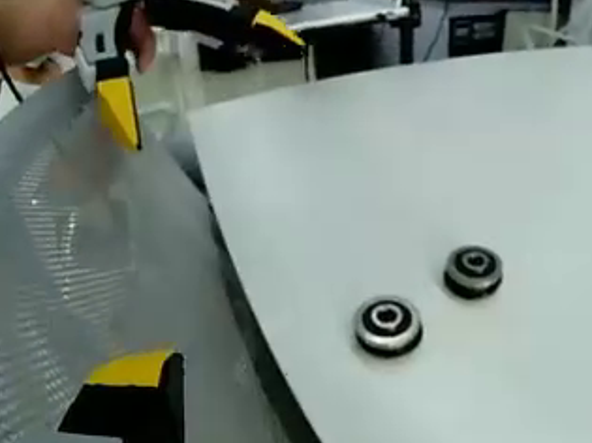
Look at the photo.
The real-world distance between the spot at (239, 267) and the spot at (421, 380) is approximately 171 mm.
The spot at (405, 269) is at a depth of 296 mm.
The camera depth at the spot at (570, 106) is 497 mm.
Between the spot at (421, 380) and the spot at (465, 216), the more distant from the lens is the spot at (465, 216).
Measured from the camera, the spot at (583, 389) is 180 mm away.
